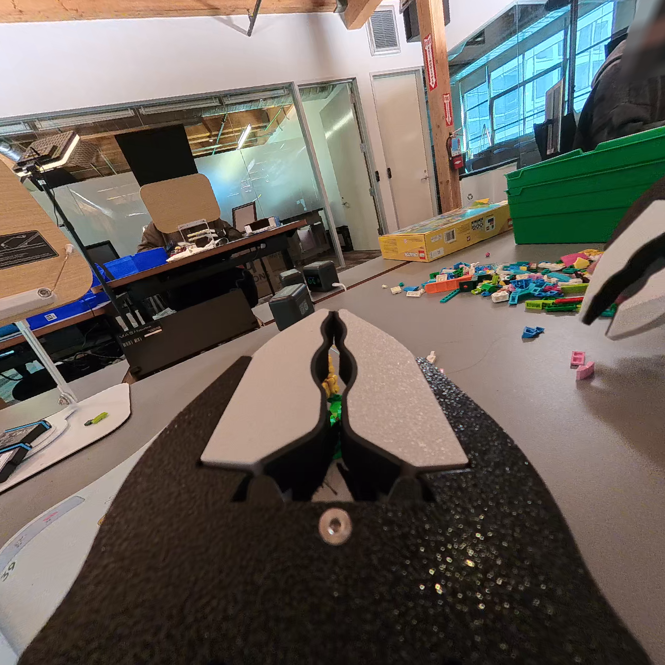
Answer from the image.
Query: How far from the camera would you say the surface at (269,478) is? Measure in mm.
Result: Approx. 60 millimetres
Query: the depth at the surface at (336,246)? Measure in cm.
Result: Approx. 433.3 centimetres
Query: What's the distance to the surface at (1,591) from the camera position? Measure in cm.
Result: Approx. 17.4 centimetres
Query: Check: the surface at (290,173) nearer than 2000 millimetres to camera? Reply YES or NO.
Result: NO
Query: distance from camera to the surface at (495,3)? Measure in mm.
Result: Approx. 3402 millimetres
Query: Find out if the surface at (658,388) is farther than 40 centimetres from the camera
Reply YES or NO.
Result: NO
